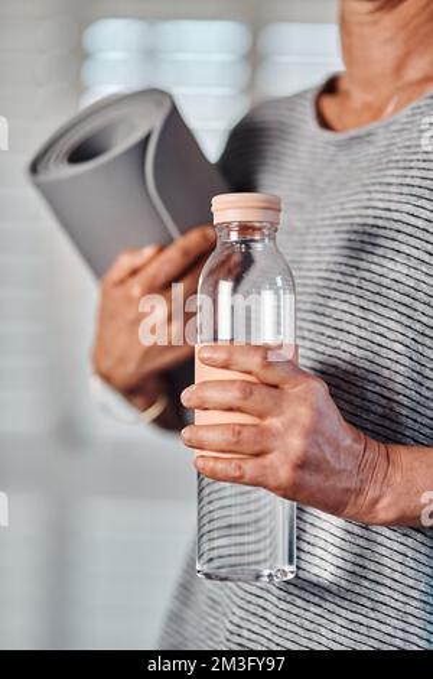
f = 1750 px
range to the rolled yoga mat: 1.30m.
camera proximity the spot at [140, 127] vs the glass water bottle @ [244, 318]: The glass water bottle @ [244, 318].
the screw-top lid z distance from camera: 1.03m.
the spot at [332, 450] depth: 1.02m.
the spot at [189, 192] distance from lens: 1.33m.
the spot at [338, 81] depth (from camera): 1.42m.
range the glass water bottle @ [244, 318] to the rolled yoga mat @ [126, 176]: 0.24m.
